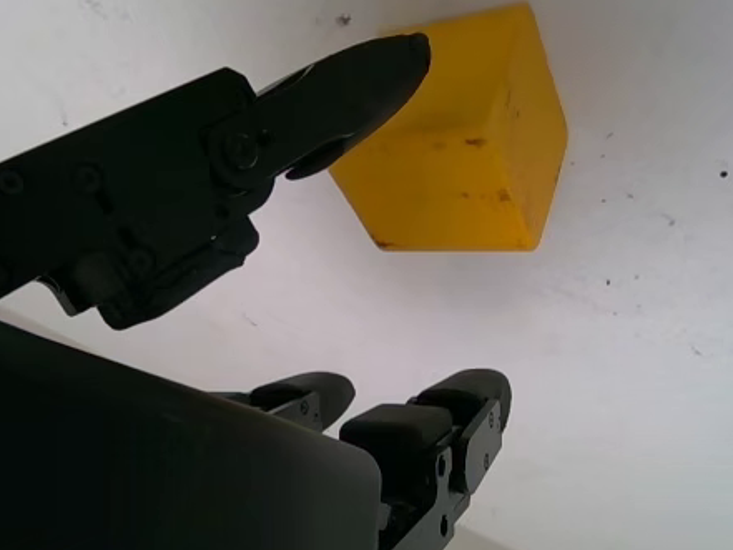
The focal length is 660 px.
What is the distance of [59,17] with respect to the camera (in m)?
0.239

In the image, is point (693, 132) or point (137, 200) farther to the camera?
point (693, 132)

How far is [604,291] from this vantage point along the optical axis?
25.1 cm

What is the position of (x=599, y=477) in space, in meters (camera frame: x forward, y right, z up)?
(0.397, 0.139, -0.122)

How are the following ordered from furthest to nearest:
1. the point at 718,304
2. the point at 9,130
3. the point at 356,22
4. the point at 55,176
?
the point at 9,130 > the point at 718,304 > the point at 356,22 > the point at 55,176

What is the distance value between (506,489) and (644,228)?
31.9 cm

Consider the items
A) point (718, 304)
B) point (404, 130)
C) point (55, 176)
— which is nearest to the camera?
point (55, 176)

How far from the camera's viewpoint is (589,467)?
391 millimetres

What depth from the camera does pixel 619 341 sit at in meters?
0.273

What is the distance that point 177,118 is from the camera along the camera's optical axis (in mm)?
87

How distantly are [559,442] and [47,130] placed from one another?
0.321 metres

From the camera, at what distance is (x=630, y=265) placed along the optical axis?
23.3 cm

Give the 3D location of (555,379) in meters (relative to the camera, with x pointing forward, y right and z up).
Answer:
(0.321, 0.091, -0.051)

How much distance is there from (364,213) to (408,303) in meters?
0.135

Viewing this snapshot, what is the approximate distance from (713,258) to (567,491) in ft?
0.874

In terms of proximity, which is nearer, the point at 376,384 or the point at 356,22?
the point at 356,22

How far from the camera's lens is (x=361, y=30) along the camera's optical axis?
0.633ft

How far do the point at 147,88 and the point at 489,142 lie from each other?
0.531 ft

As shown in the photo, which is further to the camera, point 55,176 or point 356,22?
point 356,22

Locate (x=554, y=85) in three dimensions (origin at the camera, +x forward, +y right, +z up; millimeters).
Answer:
(183, 51, 52)

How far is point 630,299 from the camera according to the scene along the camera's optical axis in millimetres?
249

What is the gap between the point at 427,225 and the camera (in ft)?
0.582

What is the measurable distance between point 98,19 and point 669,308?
0.232 meters
